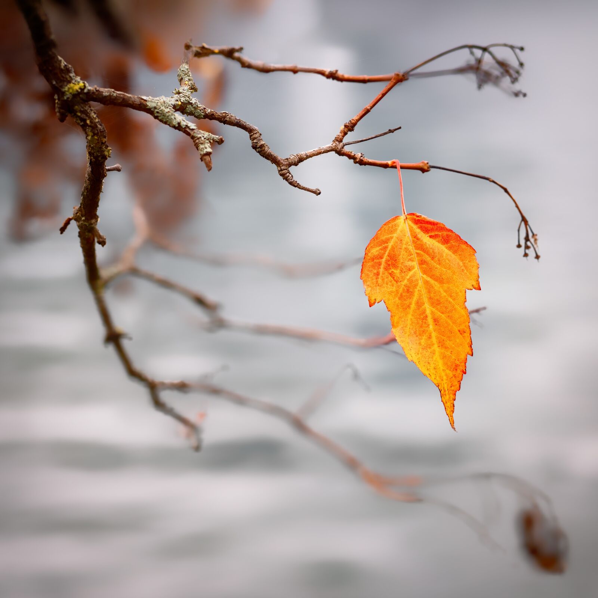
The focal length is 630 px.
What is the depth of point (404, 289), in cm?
16.4
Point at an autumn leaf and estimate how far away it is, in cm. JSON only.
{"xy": [426, 295], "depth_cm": 16.3}
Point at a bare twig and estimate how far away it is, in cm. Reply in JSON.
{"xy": [524, 221], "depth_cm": 17.1}
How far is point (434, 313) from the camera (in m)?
0.161
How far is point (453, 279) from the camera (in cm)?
16.4
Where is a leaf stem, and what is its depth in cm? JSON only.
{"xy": [401, 185], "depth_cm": 17.5}
